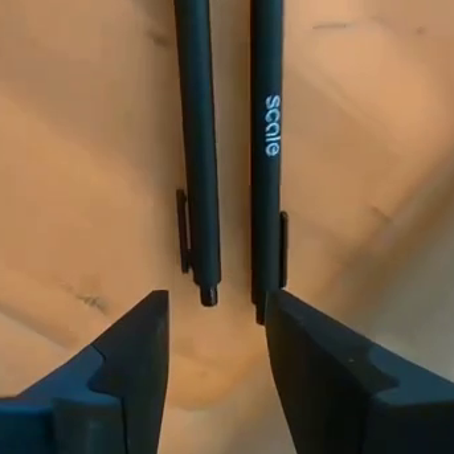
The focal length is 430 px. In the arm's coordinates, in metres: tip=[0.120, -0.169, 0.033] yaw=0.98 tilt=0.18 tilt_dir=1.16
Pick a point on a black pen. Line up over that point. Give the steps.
Black pen: at (199, 200)
Spot straight below the gripper: (191, 248)
Error right in the image ≈ 0.003 m
Error up in the image ≈ 0.017 m
Image right, in the arm's axes = (cos(yaw), sin(yaw)) = (cos(0.98), sin(0.98)) = (0.557, 0.830)
Image up, in the arm's axes = (-sin(yaw), cos(yaw)) = (-0.830, 0.557)
Move = error right * image right + error up * image up = 0.003 * (0.557, 0.830) + 0.017 * (-0.830, 0.557) = (-0.012, 0.012) m
New position = tip + move = (0.120, -0.169) + (-0.012, 0.012) = (0.108, -0.157) m
Length of the move = sqrt((-0.012)^2 + 0.012^2) = 0.017 m
Lined up already (within 0.02 m)? 0.017 < 0.02, so yes
